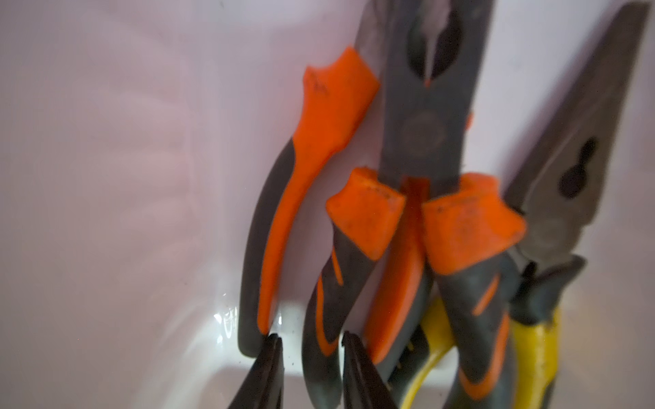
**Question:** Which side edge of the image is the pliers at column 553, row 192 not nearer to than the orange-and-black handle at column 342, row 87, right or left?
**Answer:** left

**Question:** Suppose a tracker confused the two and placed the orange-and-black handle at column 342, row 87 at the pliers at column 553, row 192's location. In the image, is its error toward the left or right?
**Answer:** right

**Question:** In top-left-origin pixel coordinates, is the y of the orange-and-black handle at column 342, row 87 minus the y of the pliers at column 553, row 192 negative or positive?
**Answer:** negative

